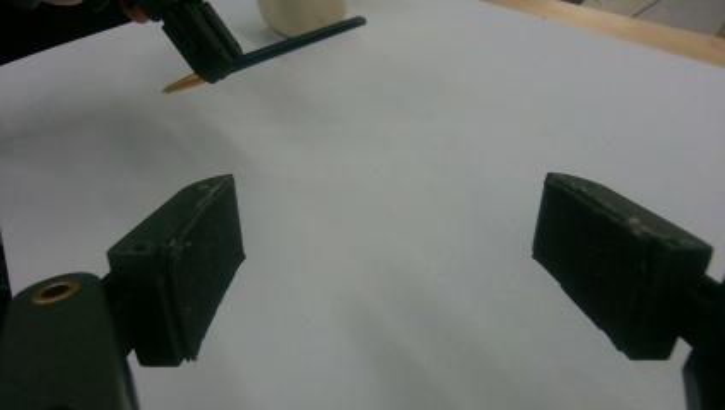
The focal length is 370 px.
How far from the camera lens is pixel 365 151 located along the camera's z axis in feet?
0.902

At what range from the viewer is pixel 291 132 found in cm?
30.0

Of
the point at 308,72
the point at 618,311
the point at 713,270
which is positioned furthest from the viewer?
the point at 308,72

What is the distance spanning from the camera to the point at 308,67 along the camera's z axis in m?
0.367

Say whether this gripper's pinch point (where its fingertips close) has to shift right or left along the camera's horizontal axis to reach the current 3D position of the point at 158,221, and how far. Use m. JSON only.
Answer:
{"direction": "left", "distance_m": 0.051}

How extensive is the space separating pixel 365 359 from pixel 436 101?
21.5 centimetres

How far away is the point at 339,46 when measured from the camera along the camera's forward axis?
1.279 ft

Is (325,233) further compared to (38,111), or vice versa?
(38,111)

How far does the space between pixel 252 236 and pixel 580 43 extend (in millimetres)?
342

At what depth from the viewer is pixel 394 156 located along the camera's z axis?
0.268 metres

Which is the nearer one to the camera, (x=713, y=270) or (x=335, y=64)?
(x=713, y=270)

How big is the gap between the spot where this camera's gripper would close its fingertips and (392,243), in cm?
10.6

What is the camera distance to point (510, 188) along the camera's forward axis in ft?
0.771

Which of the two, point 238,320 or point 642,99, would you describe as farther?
point 642,99

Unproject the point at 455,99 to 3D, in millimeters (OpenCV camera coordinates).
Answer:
(77, -86, 306)

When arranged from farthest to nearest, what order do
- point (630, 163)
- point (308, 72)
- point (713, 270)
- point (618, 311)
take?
1. point (308, 72)
2. point (630, 163)
3. point (713, 270)
4. point (618, 311)

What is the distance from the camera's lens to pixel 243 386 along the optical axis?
17.2cm

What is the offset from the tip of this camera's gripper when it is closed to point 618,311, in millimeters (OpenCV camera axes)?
(43, 15, -37)

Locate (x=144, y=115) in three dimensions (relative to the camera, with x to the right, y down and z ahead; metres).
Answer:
(-0.201, -0.083, 0.341)

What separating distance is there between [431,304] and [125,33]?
0.530 metres

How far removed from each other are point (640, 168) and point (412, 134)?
14.9 centimetres

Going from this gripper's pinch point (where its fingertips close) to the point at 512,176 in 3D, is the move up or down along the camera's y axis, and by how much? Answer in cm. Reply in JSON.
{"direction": "up", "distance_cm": 2.5}

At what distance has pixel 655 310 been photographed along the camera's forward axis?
70 millimetres

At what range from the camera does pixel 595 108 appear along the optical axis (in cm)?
27.9

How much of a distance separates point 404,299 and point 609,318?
0.121 meters

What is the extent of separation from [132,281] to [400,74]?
315mm

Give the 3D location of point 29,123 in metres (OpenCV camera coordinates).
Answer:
(-0.317, -0.077, 0.352)
